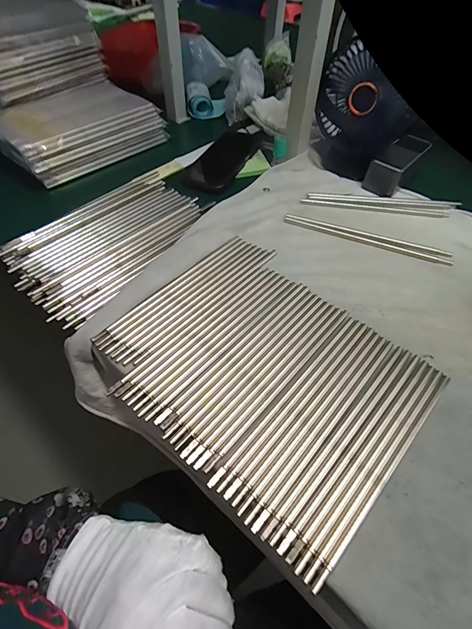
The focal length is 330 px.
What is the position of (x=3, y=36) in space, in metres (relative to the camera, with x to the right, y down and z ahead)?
(-0.393, -0.471, 0.565)

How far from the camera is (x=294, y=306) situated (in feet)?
1.312

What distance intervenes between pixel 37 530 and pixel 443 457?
0.330 m

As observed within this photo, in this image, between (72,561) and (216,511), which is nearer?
(72,561)

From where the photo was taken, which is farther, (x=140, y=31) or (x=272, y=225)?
(x=140, y=31)

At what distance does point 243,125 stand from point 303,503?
0.710 m

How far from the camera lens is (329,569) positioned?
0.805ft

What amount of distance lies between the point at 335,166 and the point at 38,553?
64.2 centimetres

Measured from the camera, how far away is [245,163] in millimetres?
588

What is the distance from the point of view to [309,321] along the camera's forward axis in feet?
1.271

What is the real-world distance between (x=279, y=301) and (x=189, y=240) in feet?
0.472

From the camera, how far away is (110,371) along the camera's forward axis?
38.2 cm

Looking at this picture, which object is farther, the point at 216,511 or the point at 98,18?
the point at 98,18

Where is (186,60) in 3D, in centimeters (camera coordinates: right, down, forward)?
(-10.6, -54.4, 71.5)

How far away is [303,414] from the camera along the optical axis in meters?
0.316

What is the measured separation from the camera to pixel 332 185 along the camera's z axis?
57.3 centimetres

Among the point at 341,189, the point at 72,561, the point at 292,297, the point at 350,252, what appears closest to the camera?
the point at 72,561

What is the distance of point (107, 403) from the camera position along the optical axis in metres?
0.411

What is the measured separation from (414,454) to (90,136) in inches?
24.91

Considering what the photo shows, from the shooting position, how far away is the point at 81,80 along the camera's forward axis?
703 mm

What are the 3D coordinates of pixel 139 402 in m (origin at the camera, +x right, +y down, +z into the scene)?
(-0.093, 0.085, 0.323)

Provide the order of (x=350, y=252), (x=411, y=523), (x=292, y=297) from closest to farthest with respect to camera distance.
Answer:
(x=411, y=523) → (x=292, y=297) → (x=350, y=252)
